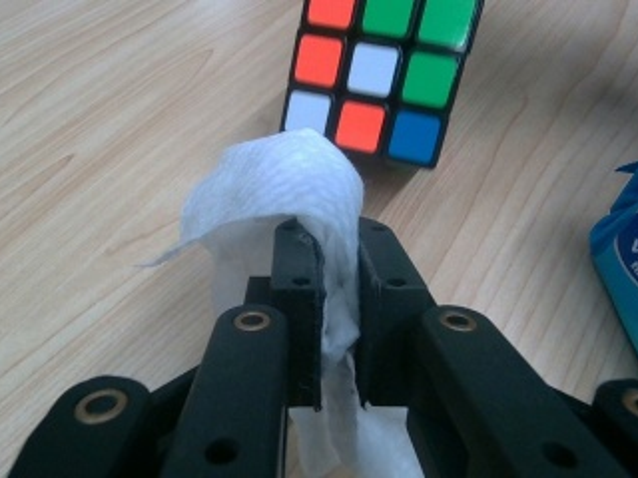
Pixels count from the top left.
does the wet wipe at (296, 200) sit closer to the lens than the surface at (501, 190) does
1) No
2) Yes
=> 2)
At what distance from the camera does the surface at (310, 64) appear?
1) 167 mm
2) 352 mm
=> 1)
If I'm looking through this camera, how far away is the surface at (86, 138)?
1) 129 mm
2) 204 mm
3) 82 mm
=> 2)
How far away from the viewer does the surface at (250, 297) sit?
1) 173 mm
2) 86 mm
3) 43 mm
=> 2)
Range to the surface at (469, 102)?
1) 430 mm
2) 221 mm
3) 113 mm
=> 2)
Is the surface at (18, 106) less than 400 mm out from the lens?
1) No
2) Yes
=> 2)
Depth to the surface at (615, 112), please.
1) 219 mm
2) 308 mm
=> 1)
